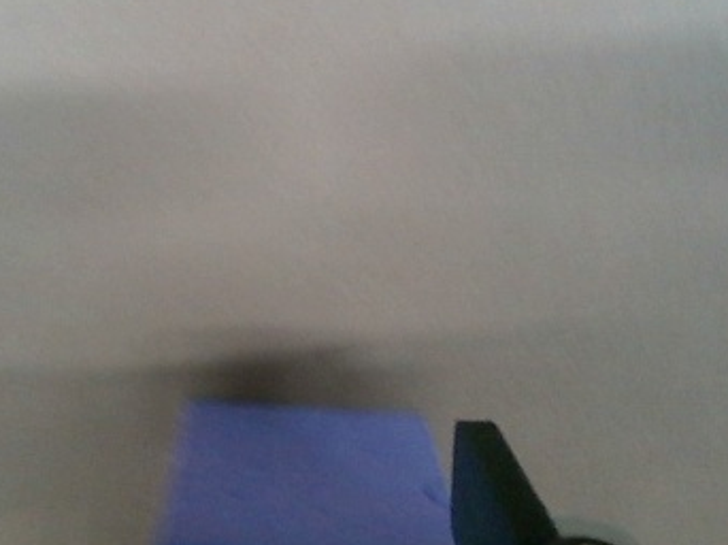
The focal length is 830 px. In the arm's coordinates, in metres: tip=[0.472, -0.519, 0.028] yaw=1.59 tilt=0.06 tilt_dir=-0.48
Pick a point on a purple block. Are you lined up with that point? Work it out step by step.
Purple block: at (301, 516)
Going straight down, the gripper lands at: (227, 383)
Gap right in the image ≈ 0.018 m
Gap up in the image ≈ -0.008 m
Image right, in the arm's axes = (cos(yaw), sin(yaw)) = (cos(1.59), sin(1.59)) = (-0.019, 1.000)
Image up, in the arm's axes = (-sin(yaw), cos(yaw)) = (-1.000, -0.019)
Move = gap right · image right + gap up · image up = 0.018 · (-0.019, 1.000) + (-0.008) · (-1.000, -0.019) = (0.008, 0.018) m
Target = tip + move = (0.472, -0.519) + (0.008, 0.018) = (0.480, -0.501) m
Distance to move = √(0.008² + 0.018²) = 0.01970 m
Lined up (within 0.02 m)? 0.01970 < 0.02, so yes
